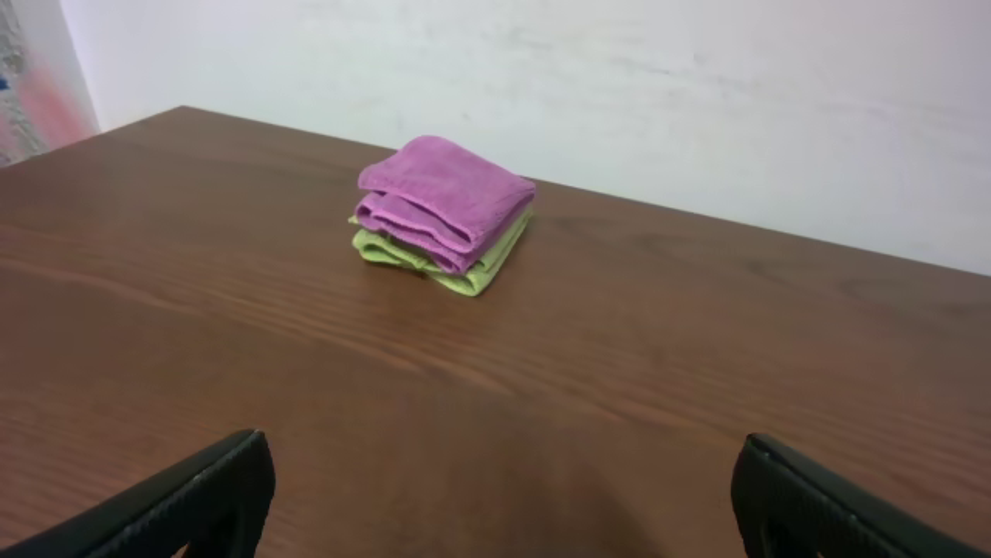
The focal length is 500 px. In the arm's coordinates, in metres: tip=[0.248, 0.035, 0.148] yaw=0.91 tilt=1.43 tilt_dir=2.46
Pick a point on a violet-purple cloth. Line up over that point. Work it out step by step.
Violet-purple cloth: at (445, 200)
Going straight down, the gripper lands: below the picture
Offset right in the picture ≈ -0.030 m
Offset up in the picture ≈ 0.291 m
Picture right, in the arm's axes = (cos(yaw), sin(yaw)) = (cos(0.91), sin(0.91)) = (0.614, 0.790)
Picture up, in the arm's axes = (-sin(yaw), cos(yaw)) = (-0.790, 0.614)
Move = offset right * picture right + offset up * picture up = -0.030 * (0.614, 0.790) + 0.291 * (-0.790, 0.614) = (-0.248, 0.155) m
New position = tip + move = (0.248, 0.035) + (-0.248, 0.155) = (0.000, 0.190) m
Distance to move = sqrt((-0.248)^2 + 0.155^2) = 0.292 m
Lined up before moving (within 0.02 m)? 0.292 >= 0.02, so no
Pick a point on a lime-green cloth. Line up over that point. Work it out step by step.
Lime-green cloth: at (380, 248)
Going straight down, the gripper lands: below the picture
Offset right in the picture ≈ -0.080 m
Offset up in the picture ≈ 0.300 m
Picture right, in the arm's axes = (cos(yaw), sin(yaw)) = (cos(0.91), sin(0.91)) = (0.614, 0.790)
Picture up, in the arm's axes = (-sin(yaw), cos(yaw)) = (-0.790, 0.614)
Move = offset right * picture right + offset up * picture up = -0.080 * (0.614, 0.790) + 0.300 * (-0.790, 0.614) = (-0.286, 0.121) m
New position = tip + move = (0.248, 0.035) + (-0.286, 0.121) = (-0.038, 0.156) m
Distance to move = sqrt((-0.286)^2 + 0.121^2) = 0.311 m
Lined up before moving (within 0.02 m)? 0.311 >= 0.02, so no
